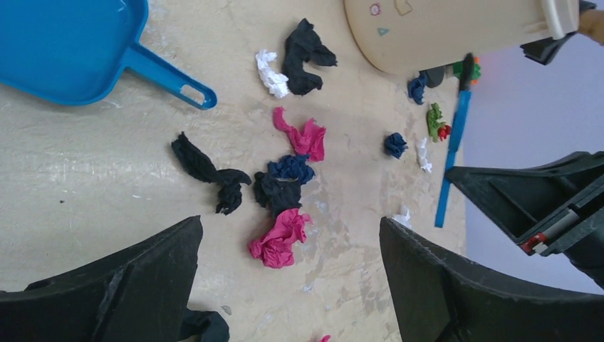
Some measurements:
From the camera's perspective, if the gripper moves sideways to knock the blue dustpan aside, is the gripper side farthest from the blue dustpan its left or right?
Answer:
right
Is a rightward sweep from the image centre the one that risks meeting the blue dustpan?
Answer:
no
